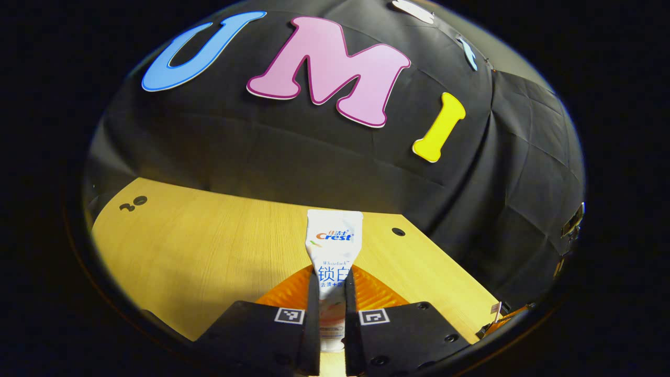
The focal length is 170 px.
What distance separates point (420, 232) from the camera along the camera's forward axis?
0.578 meters

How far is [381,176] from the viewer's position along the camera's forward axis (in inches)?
20.03

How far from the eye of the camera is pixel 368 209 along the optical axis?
582 mm

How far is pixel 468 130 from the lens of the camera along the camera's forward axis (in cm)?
48.6

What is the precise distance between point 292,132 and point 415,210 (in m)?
0.593

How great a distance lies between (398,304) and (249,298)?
0.238 m

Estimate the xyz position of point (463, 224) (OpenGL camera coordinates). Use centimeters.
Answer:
(63.8, -17.9, -64.1)

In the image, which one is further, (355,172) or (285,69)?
(355,172)

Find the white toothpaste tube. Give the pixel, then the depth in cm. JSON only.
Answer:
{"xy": [332, 251], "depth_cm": 12.5}

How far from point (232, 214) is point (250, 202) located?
0.276ft

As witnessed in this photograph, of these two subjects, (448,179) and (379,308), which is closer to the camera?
(379,308)

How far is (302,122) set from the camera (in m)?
0.354

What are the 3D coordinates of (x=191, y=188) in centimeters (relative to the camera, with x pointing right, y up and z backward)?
(-43.4, 1.5, -36.8)

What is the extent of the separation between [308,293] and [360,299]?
3.4cm

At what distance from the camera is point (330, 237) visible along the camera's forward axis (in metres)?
0.131

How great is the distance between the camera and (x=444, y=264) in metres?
0.403

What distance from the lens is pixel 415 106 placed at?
0.385 meters

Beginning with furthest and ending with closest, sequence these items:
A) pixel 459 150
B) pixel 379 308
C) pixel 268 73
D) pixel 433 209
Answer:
1. pixel 433 209
2. pixel 459 150
3. pixel 268 73
4. pixel 379 308
